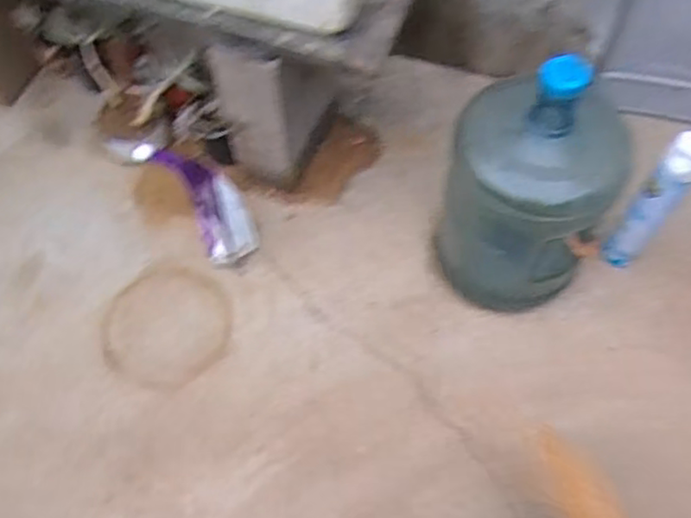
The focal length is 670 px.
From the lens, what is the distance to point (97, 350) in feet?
4.126

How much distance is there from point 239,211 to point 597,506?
80.2 centimetres

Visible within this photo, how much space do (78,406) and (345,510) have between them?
0.518m

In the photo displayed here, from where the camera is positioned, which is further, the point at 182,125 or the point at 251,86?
the point at 182,125

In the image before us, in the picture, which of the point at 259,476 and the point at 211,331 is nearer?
the point at 259,476

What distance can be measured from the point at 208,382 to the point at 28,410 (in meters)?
0.327

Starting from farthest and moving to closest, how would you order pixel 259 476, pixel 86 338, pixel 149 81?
pixel 149 81, pixel 86 338, pixel 259 476

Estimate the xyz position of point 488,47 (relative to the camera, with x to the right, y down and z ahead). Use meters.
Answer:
(0.309, -0.459, 1.445)

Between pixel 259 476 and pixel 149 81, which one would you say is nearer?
pixel 259 476

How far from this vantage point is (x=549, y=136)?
0.961 m

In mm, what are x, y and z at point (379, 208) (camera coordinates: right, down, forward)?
(69, -102, 1355)

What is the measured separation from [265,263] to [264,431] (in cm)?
33.4

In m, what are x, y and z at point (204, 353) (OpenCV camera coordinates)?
(-0.265, 0.177, 1.252)

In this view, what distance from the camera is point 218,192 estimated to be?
1282 mm

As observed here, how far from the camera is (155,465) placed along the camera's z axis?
1.156 metres

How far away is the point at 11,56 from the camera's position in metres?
1.398

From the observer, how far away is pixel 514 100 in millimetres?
952

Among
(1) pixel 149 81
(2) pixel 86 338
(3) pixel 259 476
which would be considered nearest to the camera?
(3) pixel 259 476

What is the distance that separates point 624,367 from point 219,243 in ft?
2.540

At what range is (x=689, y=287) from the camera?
1304mm

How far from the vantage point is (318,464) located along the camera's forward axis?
114.0 centimetres

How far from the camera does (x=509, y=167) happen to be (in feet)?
3.171

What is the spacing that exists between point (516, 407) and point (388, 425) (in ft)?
0.733
